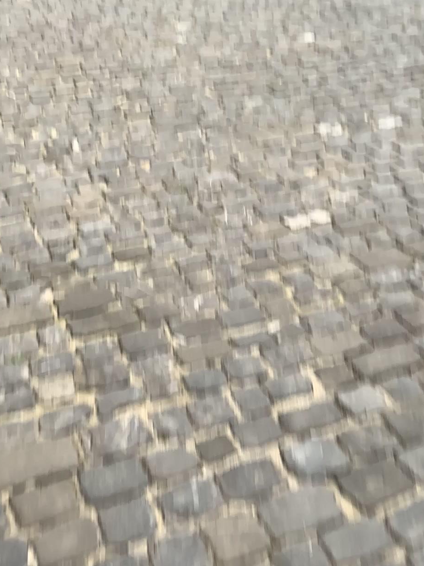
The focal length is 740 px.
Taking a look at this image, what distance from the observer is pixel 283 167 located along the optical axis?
11.6 feet

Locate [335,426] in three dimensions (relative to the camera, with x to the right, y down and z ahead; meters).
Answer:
(0.33, 0.38, 1.98)

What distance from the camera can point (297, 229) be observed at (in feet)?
9.77

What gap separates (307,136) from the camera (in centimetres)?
393

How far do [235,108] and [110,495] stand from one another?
3.02 m

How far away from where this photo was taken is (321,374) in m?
2.17

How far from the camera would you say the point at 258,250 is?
111 inches

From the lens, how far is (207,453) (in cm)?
189

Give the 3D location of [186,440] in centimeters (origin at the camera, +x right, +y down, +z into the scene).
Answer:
(-7, 41, 193)

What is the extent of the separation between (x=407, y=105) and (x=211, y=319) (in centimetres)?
262

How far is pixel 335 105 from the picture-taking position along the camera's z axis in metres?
4.42

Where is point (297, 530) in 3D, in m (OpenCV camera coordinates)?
(0.19, 0.55, 1.69)

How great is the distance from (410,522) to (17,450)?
966 millimetres

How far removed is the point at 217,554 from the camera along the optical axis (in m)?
1.63

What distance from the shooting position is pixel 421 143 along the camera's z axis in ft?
12.6
